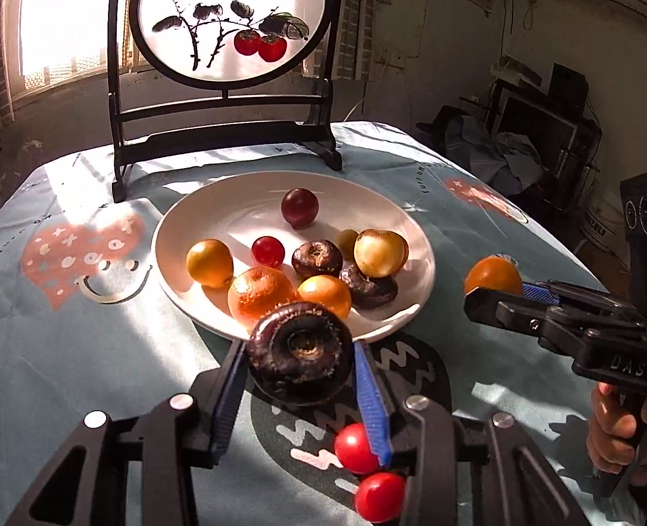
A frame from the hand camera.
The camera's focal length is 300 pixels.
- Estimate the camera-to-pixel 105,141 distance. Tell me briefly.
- It's 75.3 cm away.
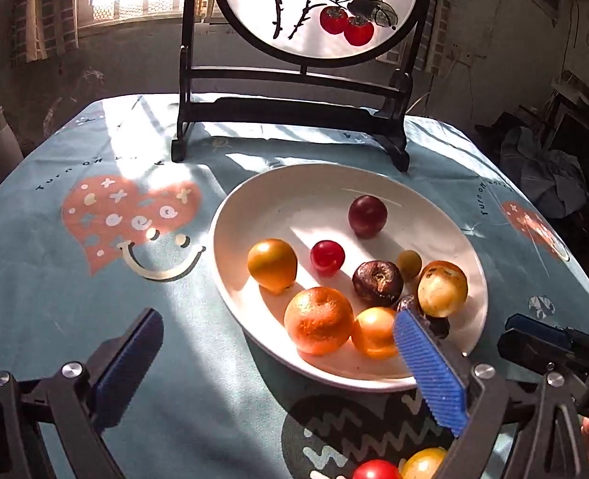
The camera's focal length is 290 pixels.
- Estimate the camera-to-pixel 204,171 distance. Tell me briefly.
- It's 32.5 cm away.
